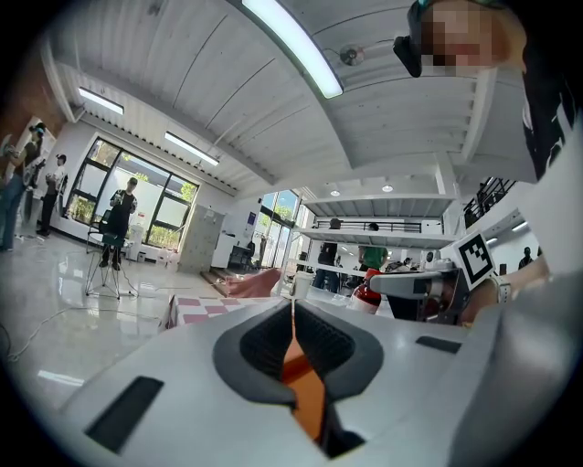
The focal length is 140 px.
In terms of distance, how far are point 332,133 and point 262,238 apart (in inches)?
170.78

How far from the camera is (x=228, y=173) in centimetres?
355.8

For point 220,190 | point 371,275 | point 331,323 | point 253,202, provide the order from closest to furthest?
point 331,323 < point 371,275 < point 220,190 < point 253,202

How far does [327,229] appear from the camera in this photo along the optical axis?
1.703m

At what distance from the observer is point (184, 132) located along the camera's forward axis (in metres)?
2.039

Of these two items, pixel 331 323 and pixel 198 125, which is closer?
pixel 331 323

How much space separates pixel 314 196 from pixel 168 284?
548.3cm

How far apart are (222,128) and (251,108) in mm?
787

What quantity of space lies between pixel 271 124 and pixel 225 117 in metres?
0.804

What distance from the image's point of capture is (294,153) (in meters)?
2.455

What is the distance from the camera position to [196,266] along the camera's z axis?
10.859 feet

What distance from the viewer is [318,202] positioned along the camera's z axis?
6.232 feet

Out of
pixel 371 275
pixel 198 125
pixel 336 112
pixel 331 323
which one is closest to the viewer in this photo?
pixel 331 323

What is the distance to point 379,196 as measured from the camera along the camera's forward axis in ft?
4.614

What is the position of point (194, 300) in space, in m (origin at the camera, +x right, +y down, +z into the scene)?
(-0.386, 0.266, 0.451)

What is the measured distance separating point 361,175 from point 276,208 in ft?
11.933

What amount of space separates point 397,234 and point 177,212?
16.326ft

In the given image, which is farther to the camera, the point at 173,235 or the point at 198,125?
the point at 173,235

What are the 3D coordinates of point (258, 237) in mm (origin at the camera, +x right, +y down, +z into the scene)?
(-1288, 142, 5240)

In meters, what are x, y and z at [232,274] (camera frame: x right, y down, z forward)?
(-1.639, 1.147, 3.590)

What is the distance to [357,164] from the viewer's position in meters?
2.189

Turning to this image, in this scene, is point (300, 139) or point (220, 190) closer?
point (300, 139)

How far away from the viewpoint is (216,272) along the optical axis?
3435mm
